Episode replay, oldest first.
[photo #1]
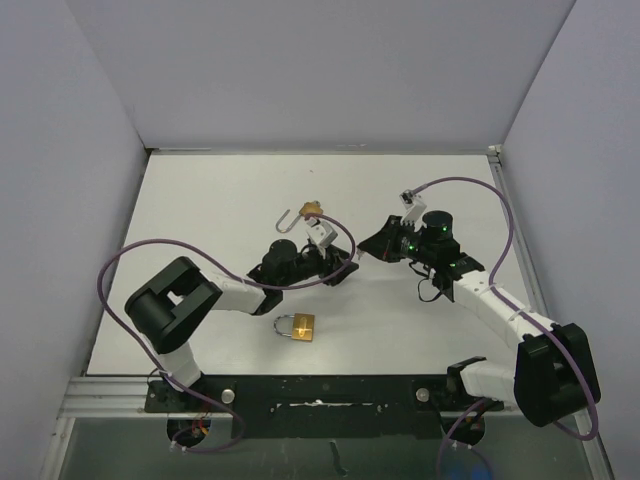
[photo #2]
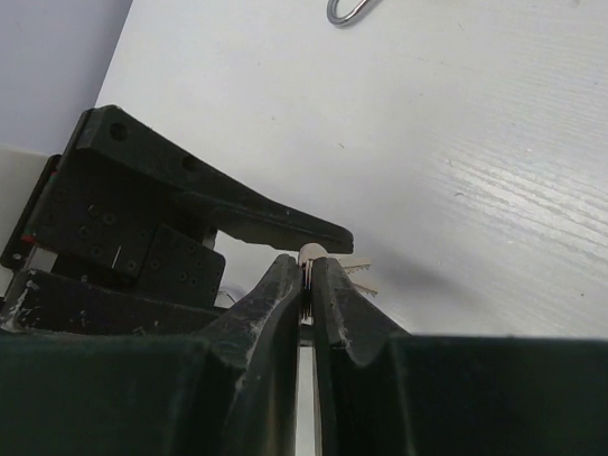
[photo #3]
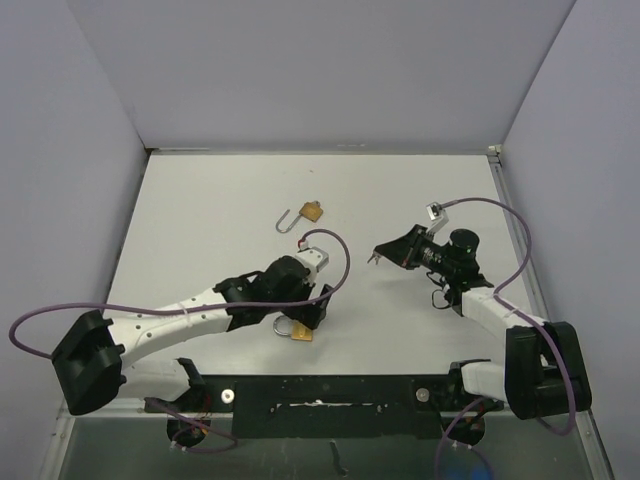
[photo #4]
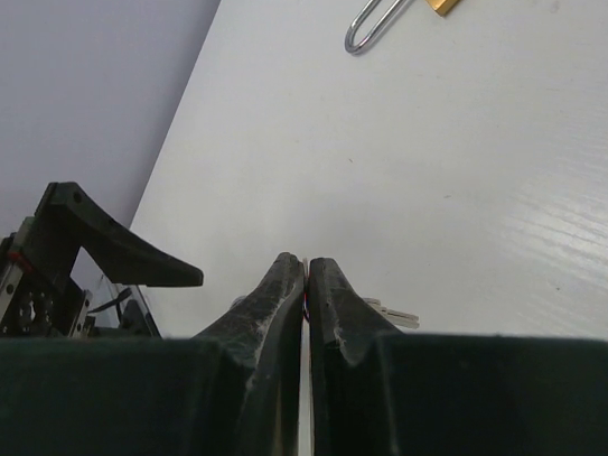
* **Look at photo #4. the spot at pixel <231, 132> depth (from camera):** 57.4cm
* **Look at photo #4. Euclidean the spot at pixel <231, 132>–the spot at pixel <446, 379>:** 56.9cm
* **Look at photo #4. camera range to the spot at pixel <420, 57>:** 33.9cm
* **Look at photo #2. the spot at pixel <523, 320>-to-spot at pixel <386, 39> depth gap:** 9.0cm
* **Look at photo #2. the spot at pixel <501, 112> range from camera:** 27.2cm
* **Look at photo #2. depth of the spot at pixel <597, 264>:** 22.8cm
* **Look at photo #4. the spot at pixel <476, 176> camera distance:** 27.5cm
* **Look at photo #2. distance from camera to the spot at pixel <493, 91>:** 27.7cm
